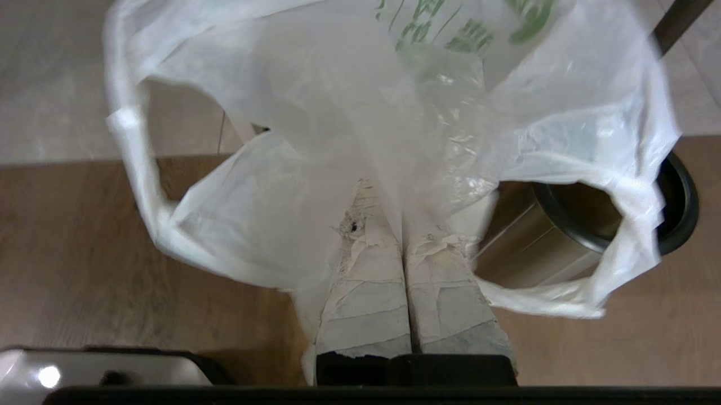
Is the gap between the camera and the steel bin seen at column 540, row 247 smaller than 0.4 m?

nope

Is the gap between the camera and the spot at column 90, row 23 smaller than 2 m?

yep

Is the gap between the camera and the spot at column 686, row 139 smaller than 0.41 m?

nope

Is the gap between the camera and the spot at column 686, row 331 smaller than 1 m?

yep

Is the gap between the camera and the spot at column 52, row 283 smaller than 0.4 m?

nope

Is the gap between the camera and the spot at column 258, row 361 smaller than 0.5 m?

nope

